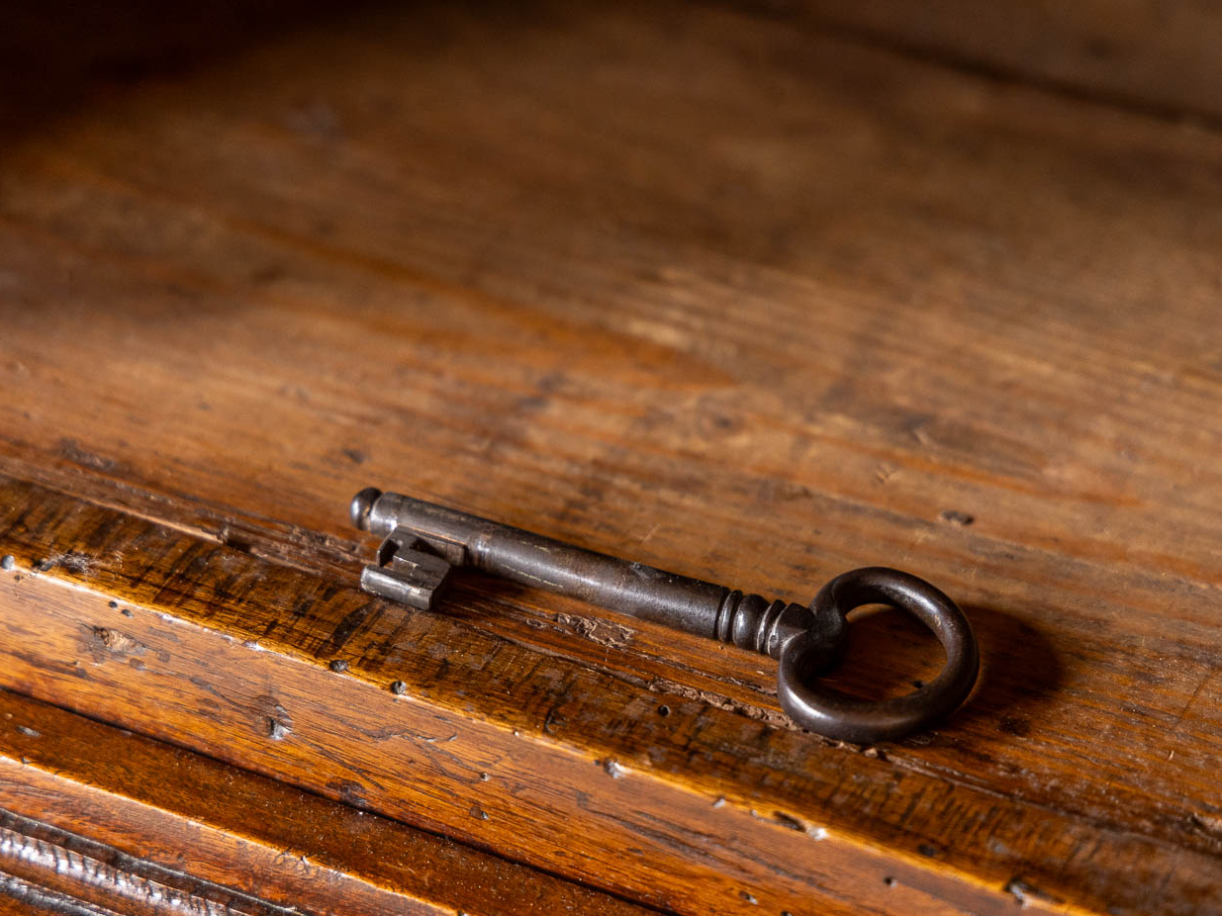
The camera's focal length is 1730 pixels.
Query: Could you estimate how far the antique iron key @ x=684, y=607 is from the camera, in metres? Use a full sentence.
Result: The antique iron key @ x=684, y=607 lies at roughly 0.24 metres from the camera.
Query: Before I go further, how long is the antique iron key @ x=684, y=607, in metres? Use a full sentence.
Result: A ruler laid along the antique iron key @ x=684, y=607 would read about 0.09 metres.
